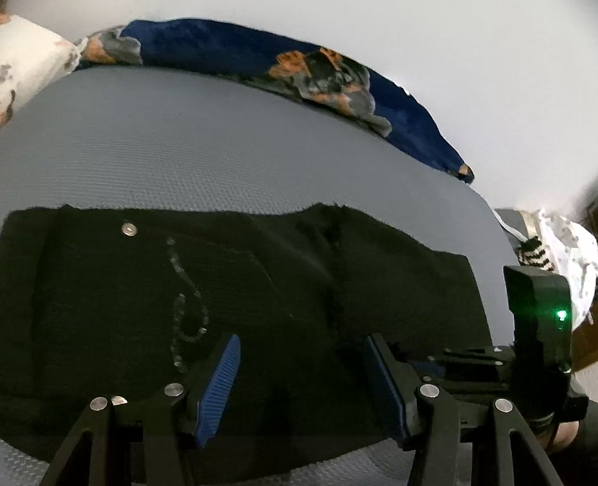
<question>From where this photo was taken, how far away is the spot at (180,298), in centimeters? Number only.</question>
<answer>16.2</answer>
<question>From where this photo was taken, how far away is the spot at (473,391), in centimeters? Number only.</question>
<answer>12.5</answer>
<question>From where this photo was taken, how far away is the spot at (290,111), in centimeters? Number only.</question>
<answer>43.6</answer>
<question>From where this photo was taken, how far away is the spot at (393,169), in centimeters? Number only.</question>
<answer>47.2</answer>
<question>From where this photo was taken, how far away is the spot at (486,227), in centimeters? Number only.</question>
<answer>57.3</answer>
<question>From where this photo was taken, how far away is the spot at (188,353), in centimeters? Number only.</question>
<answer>14.6</answer>
